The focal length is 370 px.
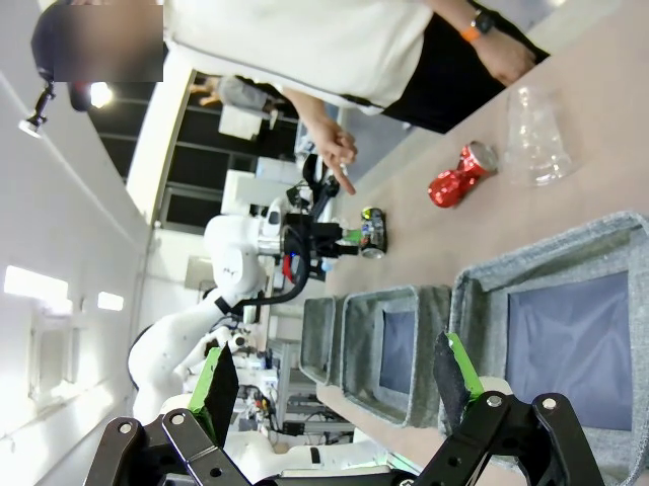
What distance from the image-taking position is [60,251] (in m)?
2.487

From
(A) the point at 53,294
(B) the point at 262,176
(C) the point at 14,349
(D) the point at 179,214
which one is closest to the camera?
(C) the point at 14,349

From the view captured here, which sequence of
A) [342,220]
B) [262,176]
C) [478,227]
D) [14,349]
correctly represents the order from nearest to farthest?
[478,227]
[342,220]
[14,349]
[262,176]

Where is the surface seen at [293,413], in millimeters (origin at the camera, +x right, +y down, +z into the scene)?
(-195, 1118, 2375)

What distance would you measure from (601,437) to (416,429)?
378mm

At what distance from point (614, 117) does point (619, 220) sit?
15.9 centimetres

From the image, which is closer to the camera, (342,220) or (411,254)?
(411,254)

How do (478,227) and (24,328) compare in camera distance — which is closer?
(478,227)

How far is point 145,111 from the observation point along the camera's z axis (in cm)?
504.4

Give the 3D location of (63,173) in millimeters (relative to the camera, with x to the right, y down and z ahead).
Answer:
(-2048, -614, 2384)

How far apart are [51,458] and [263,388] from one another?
6.414 feet

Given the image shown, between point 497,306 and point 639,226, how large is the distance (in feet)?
0.816

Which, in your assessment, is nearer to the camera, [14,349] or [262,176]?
[14,349]

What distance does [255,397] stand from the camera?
2639mm

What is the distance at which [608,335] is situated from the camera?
27.6cm

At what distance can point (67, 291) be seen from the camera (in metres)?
2.651

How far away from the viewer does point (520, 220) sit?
0.436m

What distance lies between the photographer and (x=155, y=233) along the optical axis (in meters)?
5.171

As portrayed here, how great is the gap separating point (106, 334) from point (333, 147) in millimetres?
3994

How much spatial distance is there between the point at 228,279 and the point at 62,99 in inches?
97.96

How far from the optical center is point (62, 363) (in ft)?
8.265

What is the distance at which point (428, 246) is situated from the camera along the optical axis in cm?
65.6

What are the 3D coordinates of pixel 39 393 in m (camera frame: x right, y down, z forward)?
(-2.132, 1.074, 2.046)
